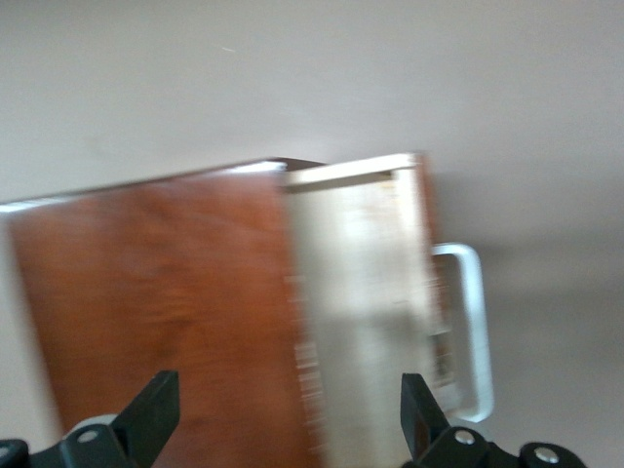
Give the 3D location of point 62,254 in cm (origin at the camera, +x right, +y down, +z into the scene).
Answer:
(-21.6, 1.4, 32.1)

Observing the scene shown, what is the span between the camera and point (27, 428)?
0.648m

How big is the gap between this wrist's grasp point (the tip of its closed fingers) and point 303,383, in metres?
0.143

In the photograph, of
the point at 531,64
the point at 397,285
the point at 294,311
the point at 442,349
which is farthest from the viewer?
the point at 531,64

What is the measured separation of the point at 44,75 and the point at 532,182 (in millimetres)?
661

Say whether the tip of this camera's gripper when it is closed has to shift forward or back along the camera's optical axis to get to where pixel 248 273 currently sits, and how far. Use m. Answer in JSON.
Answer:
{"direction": "forward", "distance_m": 0.126}

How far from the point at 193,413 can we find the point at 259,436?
61 millimetres

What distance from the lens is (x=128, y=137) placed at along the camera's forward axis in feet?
1.706

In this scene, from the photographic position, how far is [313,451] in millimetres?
306

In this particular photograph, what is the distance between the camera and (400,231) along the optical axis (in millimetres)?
352

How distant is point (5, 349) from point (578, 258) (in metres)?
0.864

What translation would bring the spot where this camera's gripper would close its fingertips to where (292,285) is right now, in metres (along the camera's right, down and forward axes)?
(-0.006, -0.027, 0.121)

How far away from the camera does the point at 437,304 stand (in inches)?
12.79

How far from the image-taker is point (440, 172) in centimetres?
44.6

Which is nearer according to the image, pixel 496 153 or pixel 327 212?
pixel 327 212

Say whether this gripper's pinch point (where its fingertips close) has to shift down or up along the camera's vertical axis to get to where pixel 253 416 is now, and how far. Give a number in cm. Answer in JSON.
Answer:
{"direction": "down", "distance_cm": 8.6}

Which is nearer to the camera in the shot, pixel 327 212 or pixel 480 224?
pixel 327 212

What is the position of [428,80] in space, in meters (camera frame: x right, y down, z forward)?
(0.131, -0.182, 0.434)

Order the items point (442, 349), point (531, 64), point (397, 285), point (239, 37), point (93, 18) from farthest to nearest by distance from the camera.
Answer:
point (93, 18) → point (239, 37) → point (531, 64) → point (397, 285) → point (442, 349)

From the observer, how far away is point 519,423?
473mm

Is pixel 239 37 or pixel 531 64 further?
pixel 239 37

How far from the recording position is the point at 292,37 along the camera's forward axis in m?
0.456

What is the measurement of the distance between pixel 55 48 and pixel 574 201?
0.697 m

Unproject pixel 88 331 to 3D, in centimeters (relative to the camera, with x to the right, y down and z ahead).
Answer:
(-19.9, 8.2, 32.9)

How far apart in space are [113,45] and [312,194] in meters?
0.386

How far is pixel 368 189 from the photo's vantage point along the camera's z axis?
345 millimetres

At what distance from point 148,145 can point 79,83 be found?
0.437ft
